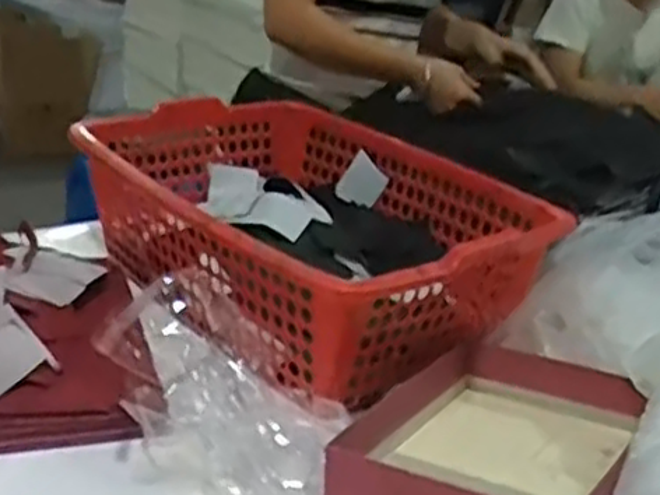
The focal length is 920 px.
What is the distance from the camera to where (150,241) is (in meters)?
1.062

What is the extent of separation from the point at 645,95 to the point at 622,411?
1428mm

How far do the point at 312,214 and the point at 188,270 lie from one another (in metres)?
0.254

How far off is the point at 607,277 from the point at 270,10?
72.8 centimetres

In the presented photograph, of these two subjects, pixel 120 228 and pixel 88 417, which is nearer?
pixel 88 417

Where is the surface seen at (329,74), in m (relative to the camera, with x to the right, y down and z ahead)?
(-0.001, -0.285, 1.513)

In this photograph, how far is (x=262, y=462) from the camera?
2.643ft

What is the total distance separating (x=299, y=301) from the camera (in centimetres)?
86.8

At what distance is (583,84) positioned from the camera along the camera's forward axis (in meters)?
2.213

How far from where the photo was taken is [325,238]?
46.96 inches

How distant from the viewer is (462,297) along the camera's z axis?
3.049 ft

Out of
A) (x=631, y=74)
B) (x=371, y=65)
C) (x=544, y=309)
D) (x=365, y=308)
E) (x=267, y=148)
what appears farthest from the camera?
(x=631, y=74)

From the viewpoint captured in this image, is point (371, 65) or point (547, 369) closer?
point (547, 369)

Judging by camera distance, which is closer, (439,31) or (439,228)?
(439,228)

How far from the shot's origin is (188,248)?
99.3 centimetres

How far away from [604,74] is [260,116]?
3.825 ft

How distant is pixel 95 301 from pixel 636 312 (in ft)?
1.956

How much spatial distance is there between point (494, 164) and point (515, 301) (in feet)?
0.880

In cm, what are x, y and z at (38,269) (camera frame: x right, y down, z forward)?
(-32.3, 2.4, 101.5)

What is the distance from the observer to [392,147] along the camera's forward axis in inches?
49.38

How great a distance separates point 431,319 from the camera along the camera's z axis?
933 millimetres

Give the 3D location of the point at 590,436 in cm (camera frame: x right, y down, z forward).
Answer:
(25.6, 18.6, 89.9)

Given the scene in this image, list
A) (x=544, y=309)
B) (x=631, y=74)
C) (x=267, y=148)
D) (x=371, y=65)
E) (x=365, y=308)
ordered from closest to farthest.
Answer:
1. (x=365, y=308)
2. (x=544, y=309)
3. (x=267, y=148)
4. (x=371, y=65)
5. (x=631, y=74)
